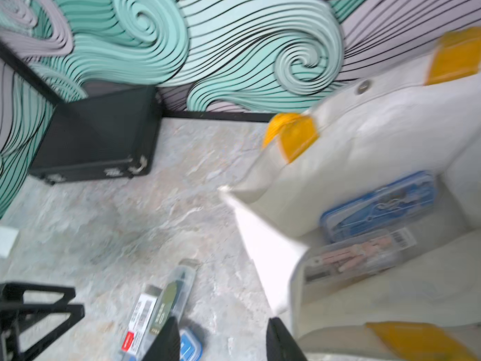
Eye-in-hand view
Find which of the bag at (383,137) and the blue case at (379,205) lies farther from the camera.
The farther one is the blue case.
